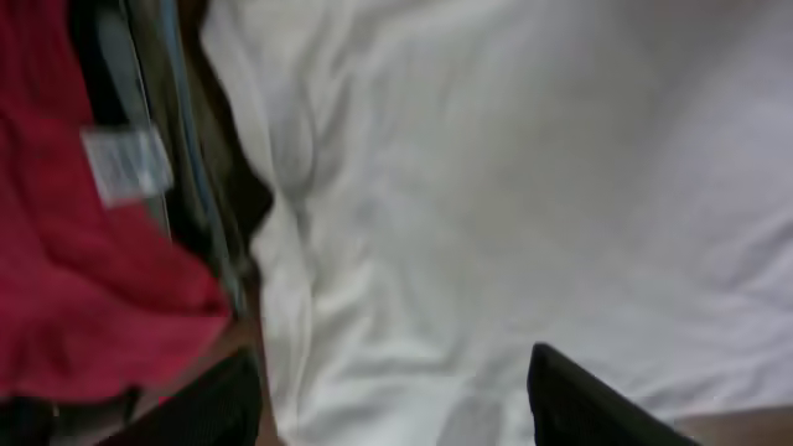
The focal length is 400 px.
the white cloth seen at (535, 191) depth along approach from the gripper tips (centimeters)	21.2
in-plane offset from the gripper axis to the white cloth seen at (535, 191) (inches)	4.1 to the right / 1.5 down
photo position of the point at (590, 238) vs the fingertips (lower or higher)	higher
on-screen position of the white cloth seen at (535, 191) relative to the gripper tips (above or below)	above
